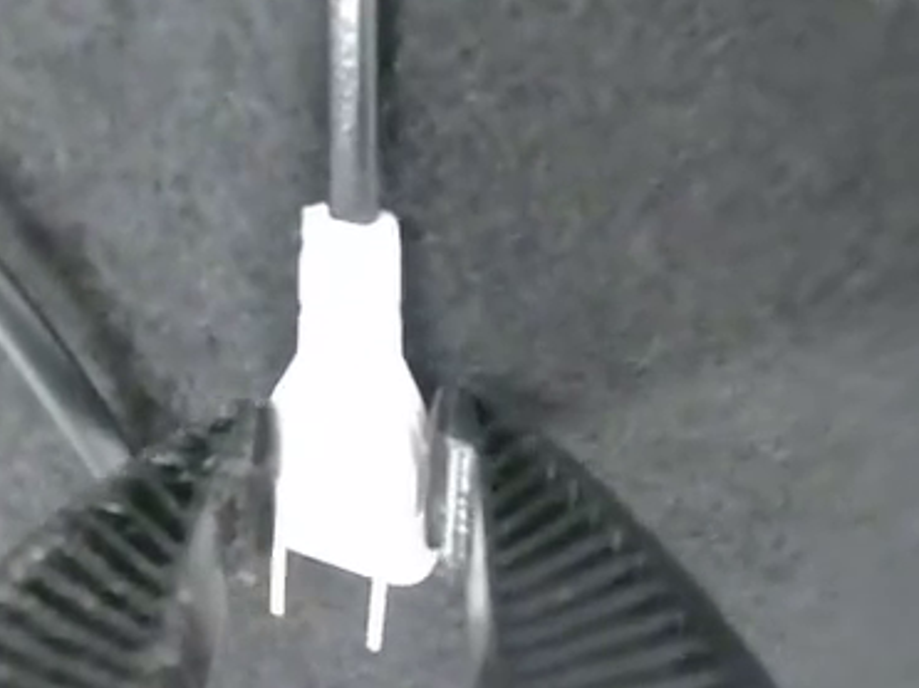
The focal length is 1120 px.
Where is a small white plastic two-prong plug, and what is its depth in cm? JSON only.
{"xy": [350, 409], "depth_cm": 11.7}
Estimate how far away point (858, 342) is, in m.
0.12
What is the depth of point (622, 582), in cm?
9.8
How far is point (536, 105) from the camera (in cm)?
10.6
